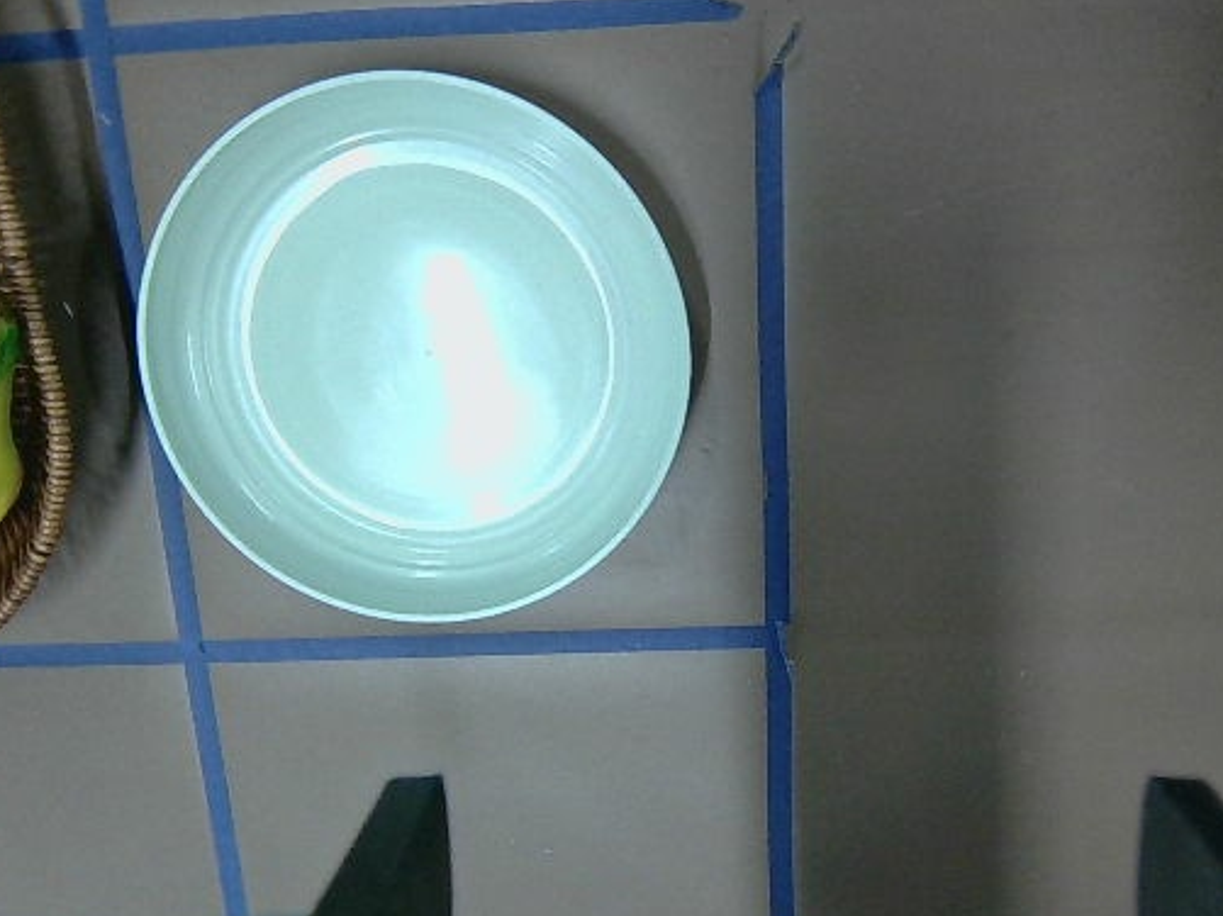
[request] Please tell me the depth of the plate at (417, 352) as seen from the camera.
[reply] 422 millimetres
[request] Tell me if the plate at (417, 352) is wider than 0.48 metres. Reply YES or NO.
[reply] NO
